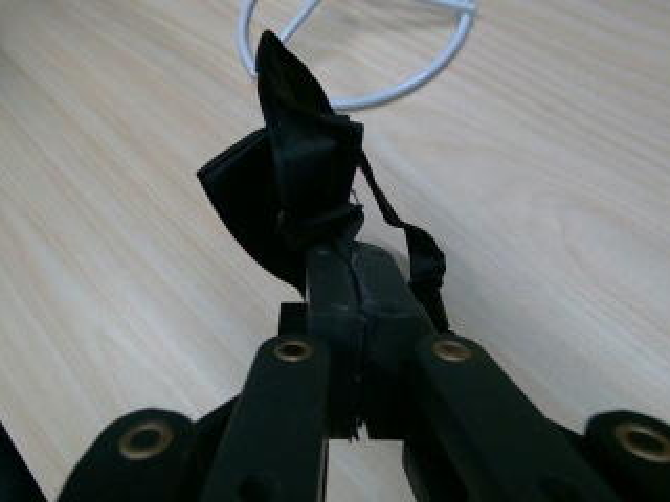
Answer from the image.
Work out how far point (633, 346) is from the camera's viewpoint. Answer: 18.8 cm.
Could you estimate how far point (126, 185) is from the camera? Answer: 25.5 cm.
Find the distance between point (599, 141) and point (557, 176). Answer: 2.7 cm.
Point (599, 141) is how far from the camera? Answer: 21.9 cm.
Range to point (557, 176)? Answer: 21.6 cm.
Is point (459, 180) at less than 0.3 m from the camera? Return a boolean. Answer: True
